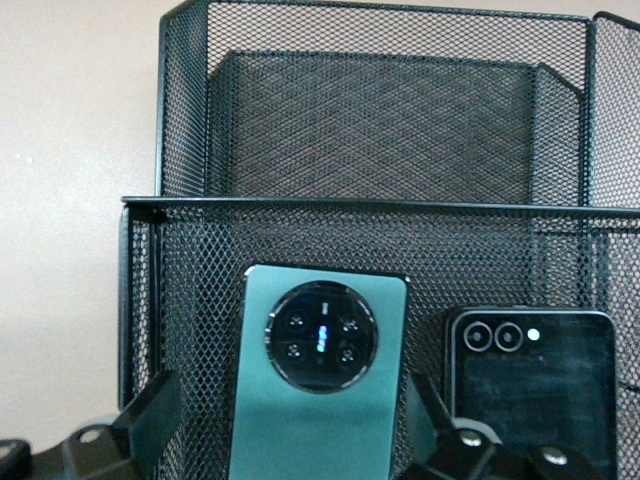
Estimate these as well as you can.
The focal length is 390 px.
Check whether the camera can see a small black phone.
yes
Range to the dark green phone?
Maybe 0.163 metres.
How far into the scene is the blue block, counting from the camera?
There isn't a blue block in this view.
